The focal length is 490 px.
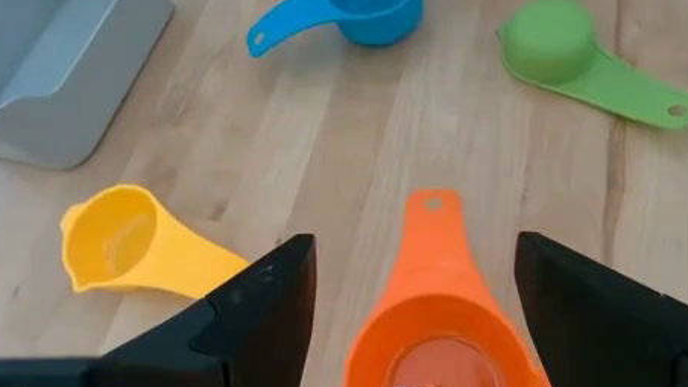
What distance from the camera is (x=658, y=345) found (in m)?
0.060

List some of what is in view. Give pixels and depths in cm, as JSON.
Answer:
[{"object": "orange cup", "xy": [444, 372], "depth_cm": 25.3}]

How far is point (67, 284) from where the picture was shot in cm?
33.8

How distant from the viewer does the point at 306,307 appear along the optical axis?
96 mm

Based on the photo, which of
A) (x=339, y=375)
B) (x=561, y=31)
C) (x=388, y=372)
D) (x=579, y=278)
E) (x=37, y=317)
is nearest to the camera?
(x=579, y=278)

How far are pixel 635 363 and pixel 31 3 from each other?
52.7 cm

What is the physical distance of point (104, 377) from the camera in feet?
0.126

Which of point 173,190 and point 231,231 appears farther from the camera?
point 173,190

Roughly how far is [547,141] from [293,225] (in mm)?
167

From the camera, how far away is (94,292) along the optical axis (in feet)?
1.083

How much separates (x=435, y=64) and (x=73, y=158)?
27.2cm

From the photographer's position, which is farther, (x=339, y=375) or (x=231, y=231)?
(x=231, y=231)

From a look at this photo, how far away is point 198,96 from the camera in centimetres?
38.2

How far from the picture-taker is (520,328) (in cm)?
25.7

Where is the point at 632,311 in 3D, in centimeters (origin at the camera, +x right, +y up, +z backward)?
(4.1, -1.7, -6.7)

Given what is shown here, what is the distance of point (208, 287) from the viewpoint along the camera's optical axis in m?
0.281

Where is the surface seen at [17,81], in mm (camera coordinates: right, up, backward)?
(-281, 97, -435)

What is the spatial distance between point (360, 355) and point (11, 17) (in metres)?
0.420
